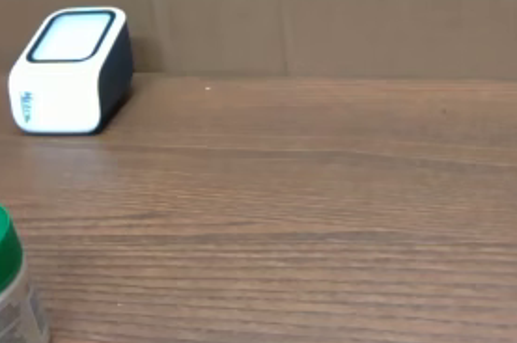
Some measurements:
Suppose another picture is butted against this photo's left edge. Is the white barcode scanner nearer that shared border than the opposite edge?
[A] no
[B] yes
B
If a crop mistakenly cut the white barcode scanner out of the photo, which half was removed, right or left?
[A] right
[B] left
B
